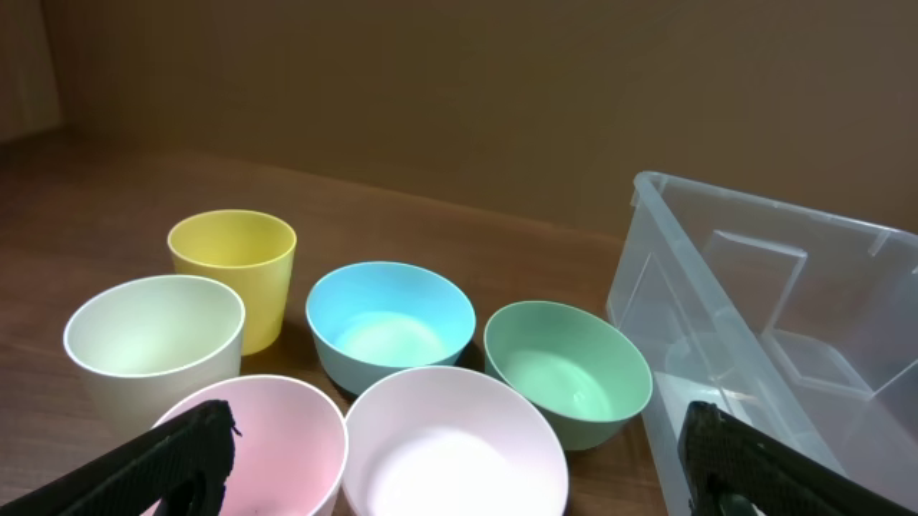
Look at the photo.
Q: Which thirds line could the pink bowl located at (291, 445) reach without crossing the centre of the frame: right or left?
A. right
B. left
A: B. left
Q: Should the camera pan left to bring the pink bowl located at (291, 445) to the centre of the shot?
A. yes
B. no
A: A. yes
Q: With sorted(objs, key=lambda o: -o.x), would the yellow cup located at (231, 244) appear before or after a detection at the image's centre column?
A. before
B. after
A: B. after
